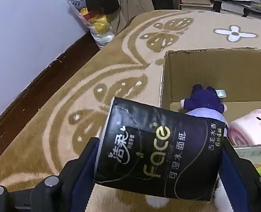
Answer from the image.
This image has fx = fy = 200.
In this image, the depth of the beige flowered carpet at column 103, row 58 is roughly 0.496 m.
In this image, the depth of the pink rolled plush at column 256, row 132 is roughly 0.216 m.
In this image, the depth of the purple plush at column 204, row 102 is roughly 0.265 m.
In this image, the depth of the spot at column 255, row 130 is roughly 0.218 m.
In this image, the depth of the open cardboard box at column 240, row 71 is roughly 0.259 m.
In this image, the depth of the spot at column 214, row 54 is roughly 0.246 m.
